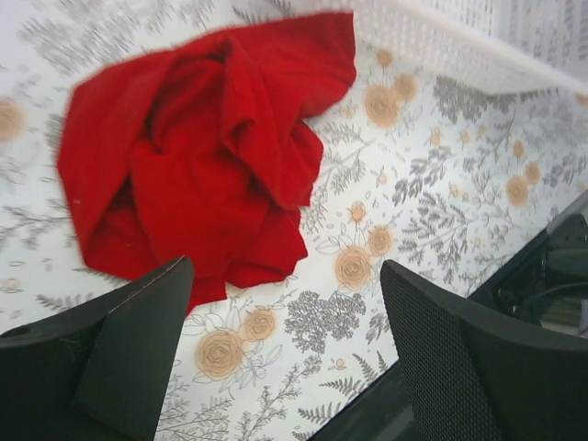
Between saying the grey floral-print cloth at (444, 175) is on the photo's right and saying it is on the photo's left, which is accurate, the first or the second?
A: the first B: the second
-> A: the first
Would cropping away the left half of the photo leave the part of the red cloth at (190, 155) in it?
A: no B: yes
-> A: no
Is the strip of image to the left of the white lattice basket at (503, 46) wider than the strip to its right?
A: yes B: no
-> A: yes
